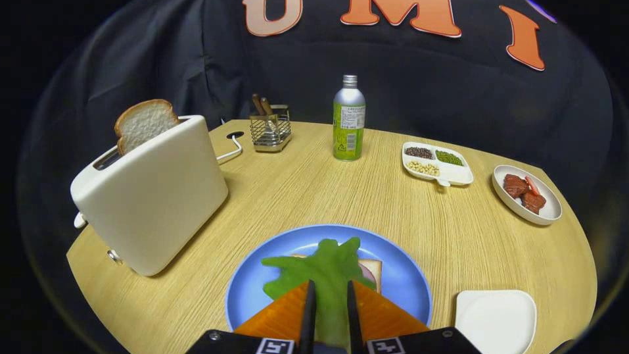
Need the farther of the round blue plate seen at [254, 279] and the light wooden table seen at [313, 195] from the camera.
light wooden table
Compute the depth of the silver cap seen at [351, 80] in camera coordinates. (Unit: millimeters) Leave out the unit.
358
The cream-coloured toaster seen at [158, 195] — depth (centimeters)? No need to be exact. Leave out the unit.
20
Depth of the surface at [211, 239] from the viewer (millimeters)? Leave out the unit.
275
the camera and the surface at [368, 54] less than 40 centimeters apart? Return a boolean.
false
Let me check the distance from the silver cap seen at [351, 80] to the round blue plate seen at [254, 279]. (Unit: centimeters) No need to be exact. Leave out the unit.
39
